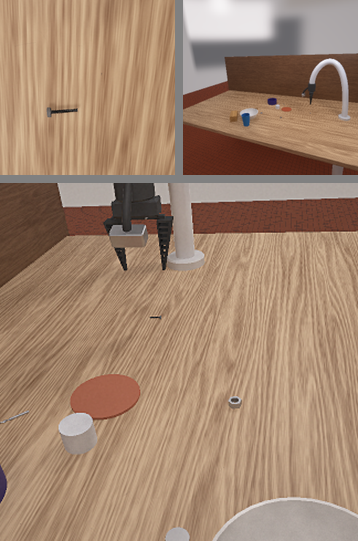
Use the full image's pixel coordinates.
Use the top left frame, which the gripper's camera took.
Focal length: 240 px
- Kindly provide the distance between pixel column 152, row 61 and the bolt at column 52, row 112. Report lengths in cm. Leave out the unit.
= 7.9
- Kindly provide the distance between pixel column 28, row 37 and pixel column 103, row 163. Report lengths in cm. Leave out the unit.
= 11.2
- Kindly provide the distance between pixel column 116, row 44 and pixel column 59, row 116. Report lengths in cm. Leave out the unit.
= 6.6
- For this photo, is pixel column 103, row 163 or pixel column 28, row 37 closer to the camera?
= pixel column 28, row 37
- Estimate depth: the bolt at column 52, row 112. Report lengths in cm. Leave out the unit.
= 17.2
